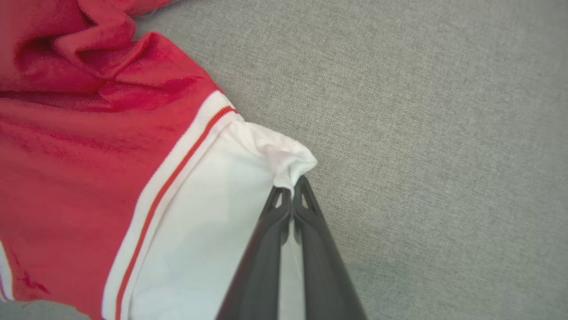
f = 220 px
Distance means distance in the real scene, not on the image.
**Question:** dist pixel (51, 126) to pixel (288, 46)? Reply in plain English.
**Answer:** Around 15.5 cm, point to point.

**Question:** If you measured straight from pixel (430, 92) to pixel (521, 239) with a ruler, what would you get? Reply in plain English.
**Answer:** Roughly 12.0 cm in a straight line.

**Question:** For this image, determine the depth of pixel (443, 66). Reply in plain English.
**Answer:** Roughly 14.9 cm from the viewpoint.

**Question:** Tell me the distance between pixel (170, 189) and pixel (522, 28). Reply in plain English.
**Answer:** Estimated: 28.2 cm.

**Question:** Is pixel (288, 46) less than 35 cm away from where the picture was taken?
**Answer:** yes

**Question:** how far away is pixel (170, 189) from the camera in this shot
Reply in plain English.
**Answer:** 13.0 cm.

